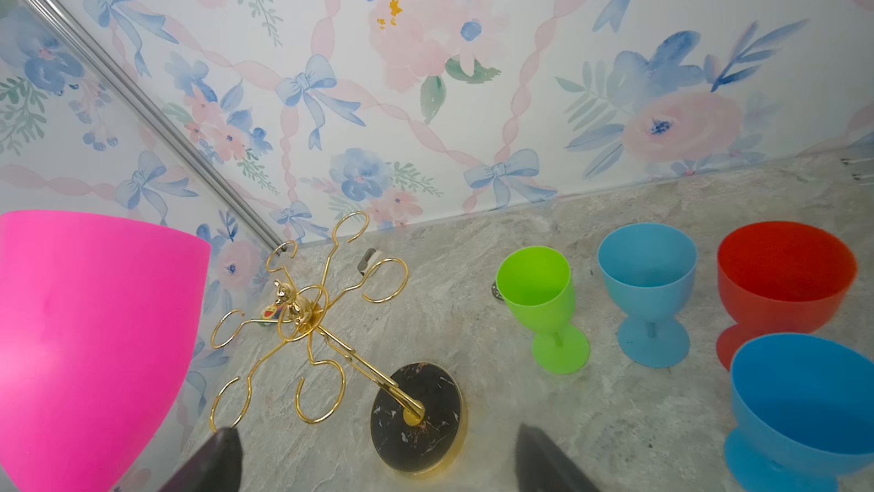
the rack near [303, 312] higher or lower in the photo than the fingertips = higher
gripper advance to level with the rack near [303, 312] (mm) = 250
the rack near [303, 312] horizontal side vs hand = left
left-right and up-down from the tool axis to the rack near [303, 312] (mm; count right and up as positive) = [-85, -151]
